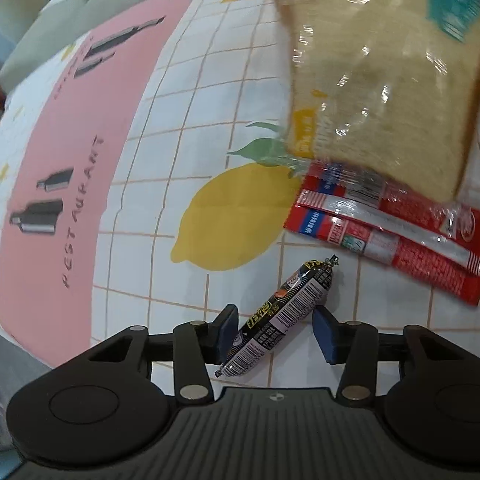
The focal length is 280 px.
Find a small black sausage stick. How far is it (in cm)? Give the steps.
Pixel: (280, 317)
Edges: (263, 303), (290, 329)
Size in pixels = sqrt((290 - 263)^2 + (329 - 303)^2) = 37 px
Actual size ≈ 2.1 cm
Depth = focal length * actual size / size in pixels = 280 * 2.1 / 37 = 15.9 cm
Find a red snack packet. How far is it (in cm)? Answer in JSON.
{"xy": [404, 244], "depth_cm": 15.2}
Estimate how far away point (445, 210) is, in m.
0.146
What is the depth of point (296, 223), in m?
0.169
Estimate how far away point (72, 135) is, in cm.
26.1
